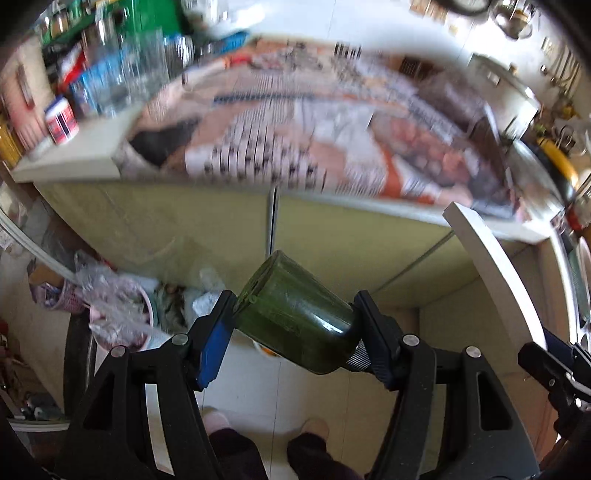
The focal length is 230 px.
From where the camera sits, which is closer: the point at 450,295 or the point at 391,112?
the point at 391,112

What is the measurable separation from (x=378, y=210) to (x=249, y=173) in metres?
0.179

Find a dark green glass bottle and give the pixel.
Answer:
(296, 318)

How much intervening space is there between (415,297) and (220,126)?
0.772 m

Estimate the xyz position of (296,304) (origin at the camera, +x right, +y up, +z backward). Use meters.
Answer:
(0.000, -0.025, -0.085)

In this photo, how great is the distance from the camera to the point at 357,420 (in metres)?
0.654

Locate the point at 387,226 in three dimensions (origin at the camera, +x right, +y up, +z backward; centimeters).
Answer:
(14.4, 1.9, -33.5)

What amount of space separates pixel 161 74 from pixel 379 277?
25.04 inches

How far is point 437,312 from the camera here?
72.2cm

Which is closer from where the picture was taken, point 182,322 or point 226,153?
point 226,153

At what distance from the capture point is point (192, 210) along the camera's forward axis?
33.1cm

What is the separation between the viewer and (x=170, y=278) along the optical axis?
0.715 metres

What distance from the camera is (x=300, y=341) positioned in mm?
86

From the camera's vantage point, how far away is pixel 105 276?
1.979ft

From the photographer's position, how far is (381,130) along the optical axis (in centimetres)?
27.6

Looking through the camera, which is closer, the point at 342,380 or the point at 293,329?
the point at 293,329

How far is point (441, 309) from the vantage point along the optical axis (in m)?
0.698

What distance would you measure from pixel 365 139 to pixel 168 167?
23.8 centimetres
